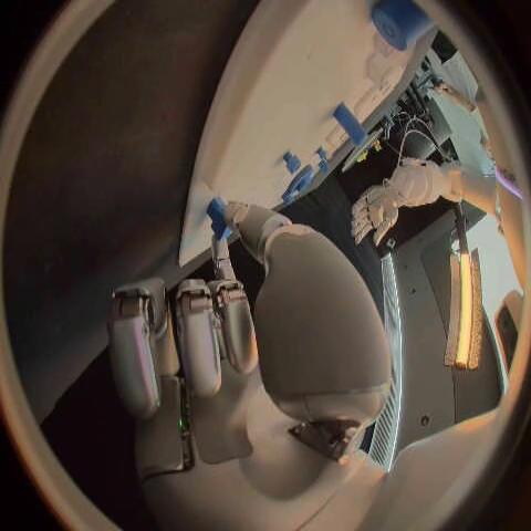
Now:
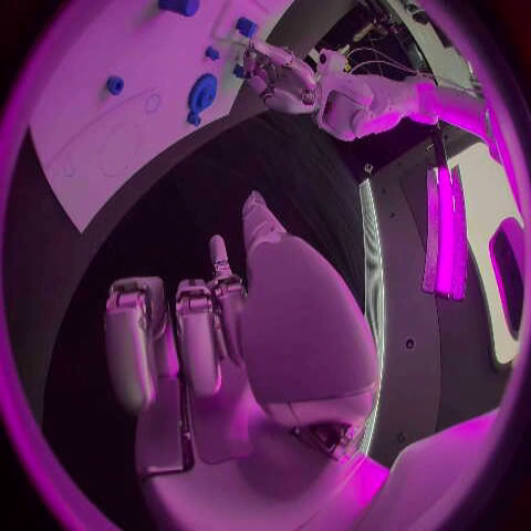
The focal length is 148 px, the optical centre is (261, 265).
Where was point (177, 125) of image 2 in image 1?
[275, 197]
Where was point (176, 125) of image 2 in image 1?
[275, 197]
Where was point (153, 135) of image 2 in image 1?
[262, 201]
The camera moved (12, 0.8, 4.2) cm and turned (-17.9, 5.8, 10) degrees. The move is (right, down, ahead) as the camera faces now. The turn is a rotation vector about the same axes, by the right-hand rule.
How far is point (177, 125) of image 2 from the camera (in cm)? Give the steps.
Match in image 1: (275, 197)
Lens distortion: too large to triangulate
Depth by eye ≈ 18.8 cm
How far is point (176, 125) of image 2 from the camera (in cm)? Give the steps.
Match in image 1: (275, 197)
Lens distortion: too large to triangulate
Depth by eye ≈ 18.5 cm
